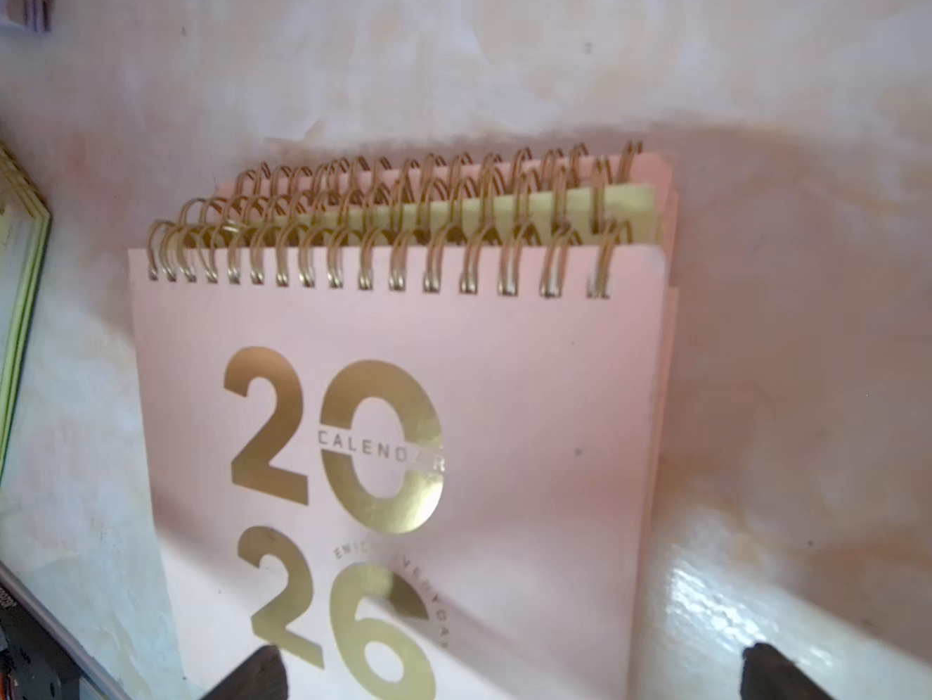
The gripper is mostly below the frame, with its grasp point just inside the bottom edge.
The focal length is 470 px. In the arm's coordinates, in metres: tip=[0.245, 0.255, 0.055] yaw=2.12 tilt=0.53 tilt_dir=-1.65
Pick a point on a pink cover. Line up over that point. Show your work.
Pink cover: pixel (536, 373)
Spot straight below the gripper: (528, 650)
Error right in the image ≈ 0.003 m
Error up in the image ≈ 0.057 m
Image right, in the arm's axes = (cos(yaw), sin(yaw)) = (cos(2.12), sin(2.12)) = (-0.522, 0.853)
Image up, in the arm's axes = (-sin(yaw), cos(yaw)) = (-0.853, -0.522)
Move = error right × image right + error up × image up = 0.003 × (-0.522, 0.853) + 0.057 × (-0.853, -0.522) = (-0.050, -0.027) m
Goal = tip + move = (0.245, 0.255) + (-0.050, -0.027) = (0.195, 0.228) m
Distance to move = √((-0.050)² + (-0.027)²) = 0.057 m
Lined up before moving (within 0.02 m)? 0.057 ≥ 0.02, so no
